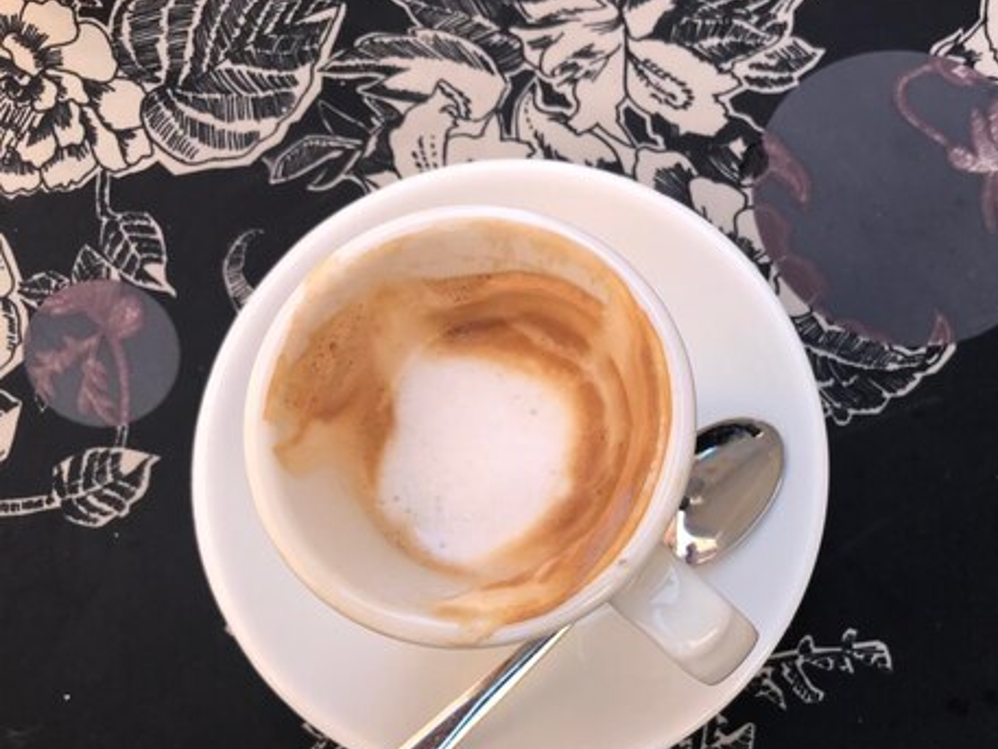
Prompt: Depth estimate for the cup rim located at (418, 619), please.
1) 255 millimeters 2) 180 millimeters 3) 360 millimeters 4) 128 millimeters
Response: 3)

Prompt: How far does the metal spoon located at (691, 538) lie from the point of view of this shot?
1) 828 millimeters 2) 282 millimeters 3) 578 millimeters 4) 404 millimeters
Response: 4)

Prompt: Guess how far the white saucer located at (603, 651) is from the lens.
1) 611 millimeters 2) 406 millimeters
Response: 2)

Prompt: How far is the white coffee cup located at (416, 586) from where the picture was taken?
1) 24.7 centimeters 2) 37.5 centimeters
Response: 2)

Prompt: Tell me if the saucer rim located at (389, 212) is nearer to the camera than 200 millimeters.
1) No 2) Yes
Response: 1)

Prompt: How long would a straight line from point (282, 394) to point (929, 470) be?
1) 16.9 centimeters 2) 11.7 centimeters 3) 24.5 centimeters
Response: 1)

